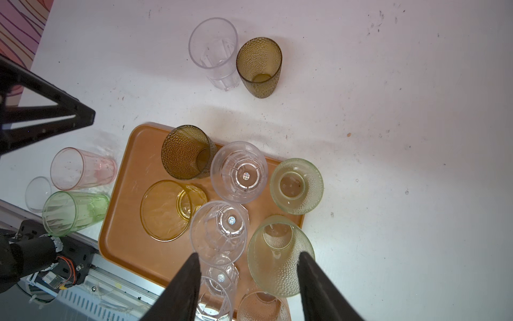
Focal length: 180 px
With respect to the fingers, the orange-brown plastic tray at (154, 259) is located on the left.
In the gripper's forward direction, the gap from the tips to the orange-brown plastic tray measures 175 mm.
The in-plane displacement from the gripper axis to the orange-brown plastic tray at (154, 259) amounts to 178 mm left and 235 mm down.
